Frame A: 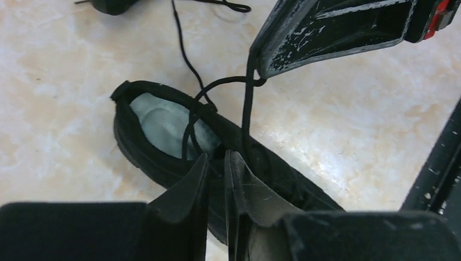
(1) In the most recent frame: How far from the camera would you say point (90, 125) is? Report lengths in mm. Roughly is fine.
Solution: 305
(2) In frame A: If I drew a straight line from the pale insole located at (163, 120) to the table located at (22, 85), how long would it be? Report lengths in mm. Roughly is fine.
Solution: 188
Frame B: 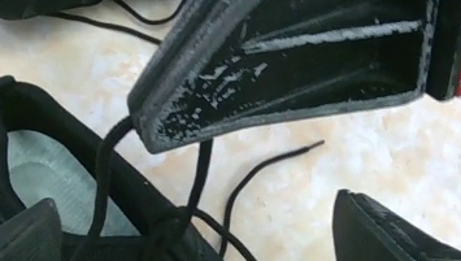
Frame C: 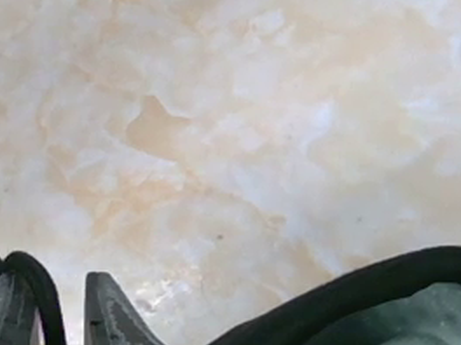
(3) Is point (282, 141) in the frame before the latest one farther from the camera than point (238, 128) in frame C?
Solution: yes
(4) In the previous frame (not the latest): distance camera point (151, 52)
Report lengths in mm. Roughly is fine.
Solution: 443
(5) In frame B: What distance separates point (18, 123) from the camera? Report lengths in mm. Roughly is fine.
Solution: 269
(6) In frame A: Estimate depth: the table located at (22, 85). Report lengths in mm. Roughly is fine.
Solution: 303
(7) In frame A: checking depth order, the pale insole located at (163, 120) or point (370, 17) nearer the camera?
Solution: point (370, 17)
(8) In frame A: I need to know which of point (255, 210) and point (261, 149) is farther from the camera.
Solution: point (261, 149)
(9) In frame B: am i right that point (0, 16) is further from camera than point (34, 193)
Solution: yes
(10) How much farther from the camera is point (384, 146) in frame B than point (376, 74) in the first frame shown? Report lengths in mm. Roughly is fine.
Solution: 94
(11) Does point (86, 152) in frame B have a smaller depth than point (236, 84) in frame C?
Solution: yes
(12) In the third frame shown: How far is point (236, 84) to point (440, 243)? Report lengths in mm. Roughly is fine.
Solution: 121
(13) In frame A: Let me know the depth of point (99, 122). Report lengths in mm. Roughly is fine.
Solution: 307
